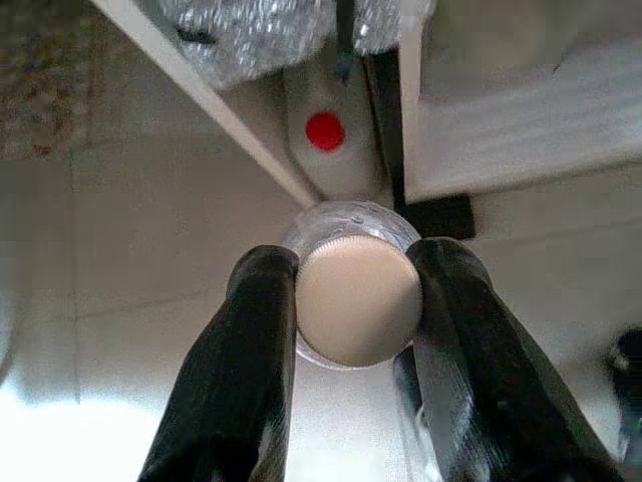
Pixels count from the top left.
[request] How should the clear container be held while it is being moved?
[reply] Gently but firmly, keeping it upright.
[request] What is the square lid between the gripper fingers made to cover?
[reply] The lid between the fingers is round, not square, and it seems to cover a clear container.
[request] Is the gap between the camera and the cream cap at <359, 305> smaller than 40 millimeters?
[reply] no
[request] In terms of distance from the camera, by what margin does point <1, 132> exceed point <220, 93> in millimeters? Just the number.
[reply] 629
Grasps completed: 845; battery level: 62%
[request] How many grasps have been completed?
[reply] 845 grasps
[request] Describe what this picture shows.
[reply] Two black gripper fingers are around a clear container with a pale round lid, above a light tiled floor, with a whitish container with a red cap and some shiny crinkled wrapping nearby.
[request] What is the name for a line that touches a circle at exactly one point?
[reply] A line that touches a circle at exactly one point is called a tangent.
